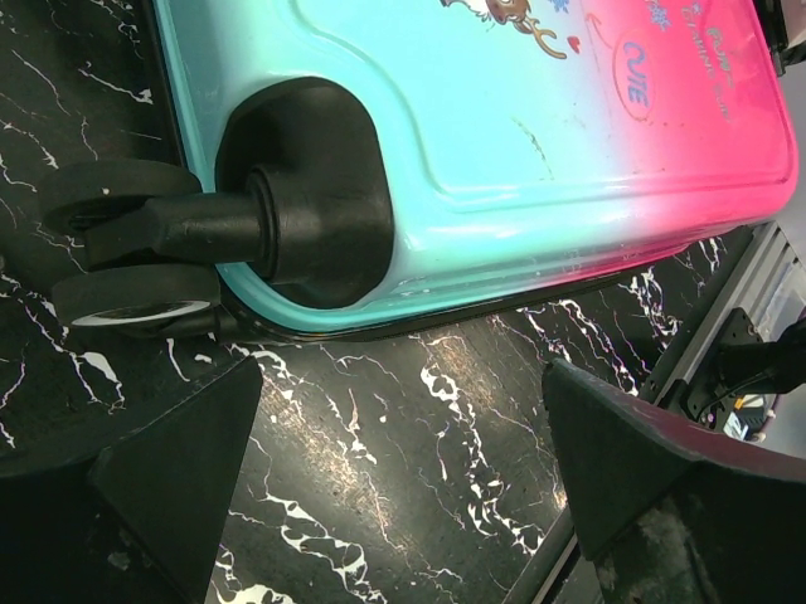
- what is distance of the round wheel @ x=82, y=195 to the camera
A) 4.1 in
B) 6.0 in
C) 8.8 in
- B) 6.0 in
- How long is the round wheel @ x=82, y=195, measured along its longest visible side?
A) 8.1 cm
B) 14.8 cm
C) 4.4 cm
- C) 4.4 cm
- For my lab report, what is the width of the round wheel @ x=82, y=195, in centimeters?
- 1.7 cm.
